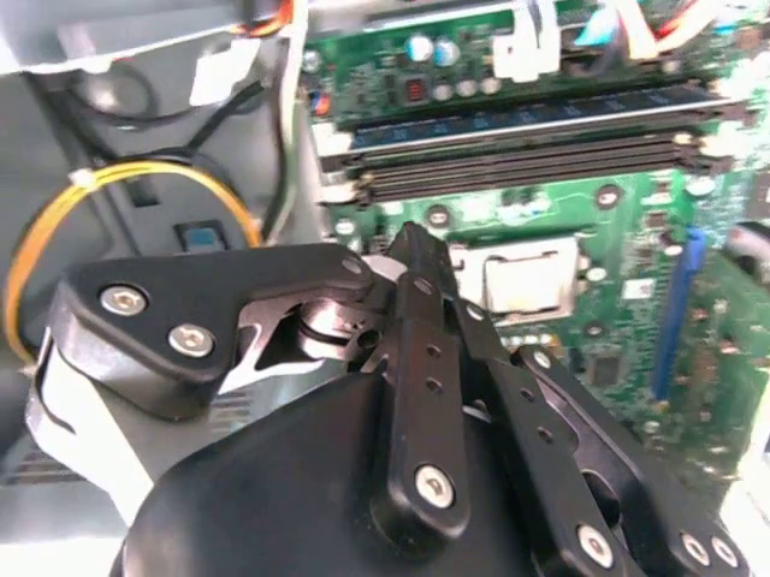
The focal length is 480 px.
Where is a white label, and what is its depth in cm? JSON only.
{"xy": [638, 289], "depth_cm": 23.6}
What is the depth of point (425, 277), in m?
0.130
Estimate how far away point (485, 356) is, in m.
0.113
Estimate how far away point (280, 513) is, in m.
0.060
